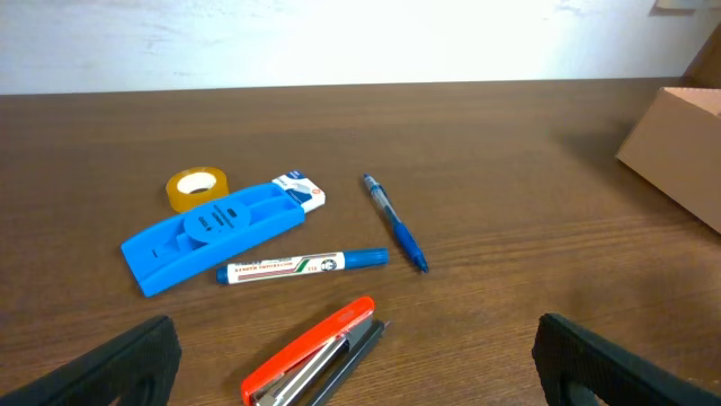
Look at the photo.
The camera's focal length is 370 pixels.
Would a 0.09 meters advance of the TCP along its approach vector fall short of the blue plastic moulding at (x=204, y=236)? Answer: yep
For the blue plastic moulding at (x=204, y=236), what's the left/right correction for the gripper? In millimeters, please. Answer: Approximately 125 millimeters to the left.
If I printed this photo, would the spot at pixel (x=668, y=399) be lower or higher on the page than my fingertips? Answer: In the photo, the spot at pixel (x=668, y=399) appears lower than the fingertips.
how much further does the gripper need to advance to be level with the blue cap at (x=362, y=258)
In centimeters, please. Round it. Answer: 19 centimeters from the fingertips.
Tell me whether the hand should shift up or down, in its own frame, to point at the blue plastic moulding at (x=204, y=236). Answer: Move the gripper down.
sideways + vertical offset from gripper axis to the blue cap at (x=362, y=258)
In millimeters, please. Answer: It's 2 millimeters to the right and 106 millimeters down in the gripper's frame.
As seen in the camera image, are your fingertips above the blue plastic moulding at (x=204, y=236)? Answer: Nope.
